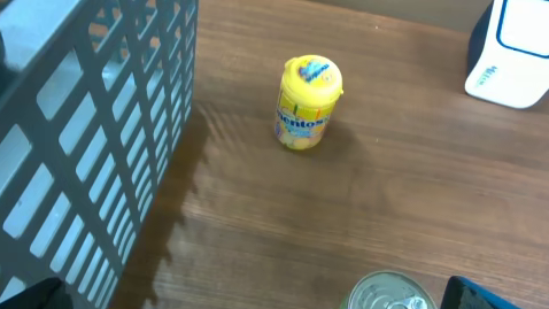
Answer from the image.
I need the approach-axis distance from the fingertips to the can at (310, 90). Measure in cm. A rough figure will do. 26
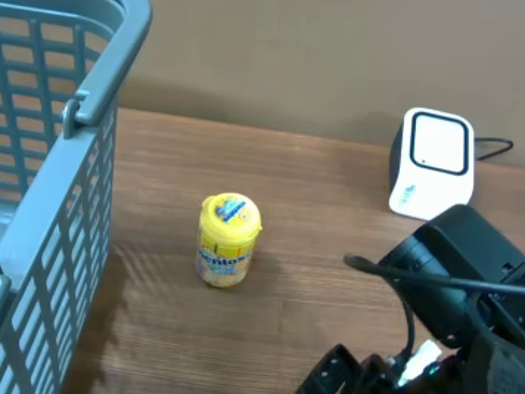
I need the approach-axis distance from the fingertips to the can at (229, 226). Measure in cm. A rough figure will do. 31
